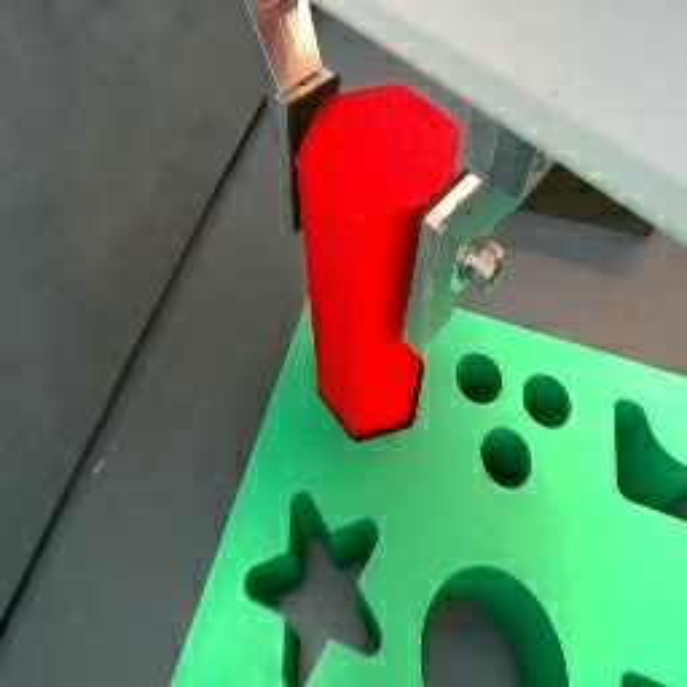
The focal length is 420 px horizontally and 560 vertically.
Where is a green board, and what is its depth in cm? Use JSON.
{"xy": [535, 481], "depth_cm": 18.1}
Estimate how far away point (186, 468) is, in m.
0.246
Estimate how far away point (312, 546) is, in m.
0.218
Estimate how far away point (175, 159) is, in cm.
31.8
